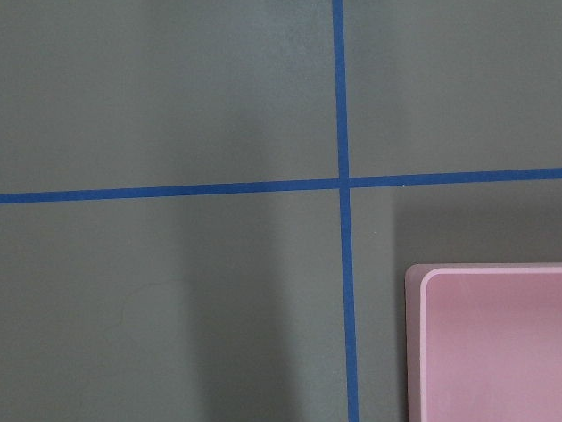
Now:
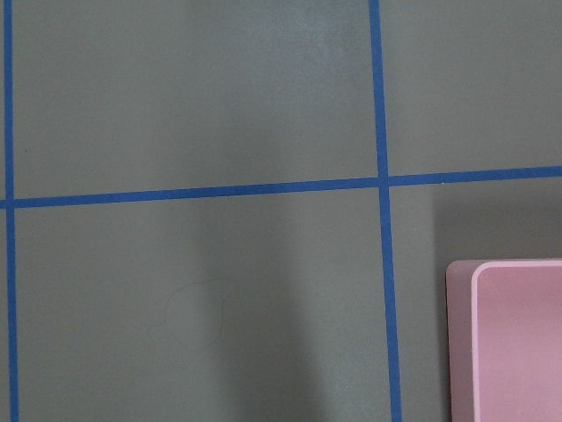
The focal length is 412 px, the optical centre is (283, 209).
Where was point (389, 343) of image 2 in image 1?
[347, 346]
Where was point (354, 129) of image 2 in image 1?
[315, 129]
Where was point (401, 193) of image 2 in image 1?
[362, 195]
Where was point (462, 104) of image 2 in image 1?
[425, 105]
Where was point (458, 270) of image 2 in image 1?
[414, 275]
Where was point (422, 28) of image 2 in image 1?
[386, 27]
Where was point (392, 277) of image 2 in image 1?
[351, 281]
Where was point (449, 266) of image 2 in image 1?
[407, 270]
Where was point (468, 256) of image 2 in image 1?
[426, 260]
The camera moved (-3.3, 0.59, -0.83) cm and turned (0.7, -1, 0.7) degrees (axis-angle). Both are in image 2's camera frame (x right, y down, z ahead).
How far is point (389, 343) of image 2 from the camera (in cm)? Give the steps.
Same point in image 1: (347, 346)
Lens distortion: small
Without the rotation = (347, 346) rotated by (-0.7, 1, -0.7) degrees = (356, 351)
Parallax in x = 356 − 389 = -33 px
Pixels from centre = 356 − 283 = 73 px
Depth = (focal length × move right − pixels from centre × move ahead) / parallax = (412 × (-3.3) − 73 × (-0.83)) / (-33) = (-1359.6 − (-60.59)) / (-33) = -1299.01 / (-33) = 39.4 cm
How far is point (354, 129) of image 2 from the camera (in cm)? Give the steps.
Same point in image 1: (315, 129)
Lens distortion: small
Without the rotation = (315, 129) rotated by (-0.7, 1, -0.7) degrees = (321, 134)
Parallax in x = 321 − 354 = -33 px
Pixels from centre = 321 − 283 = 38 px
Depth = (focal length × move right − pixels from centre × move ahead) / parallax = (412 × (-3.3) − 38 × (-0.83)) / (-33) = (-1359.6 − (-31.54)) / (-33) = -1328.06 / (-33) = 40.2 cm
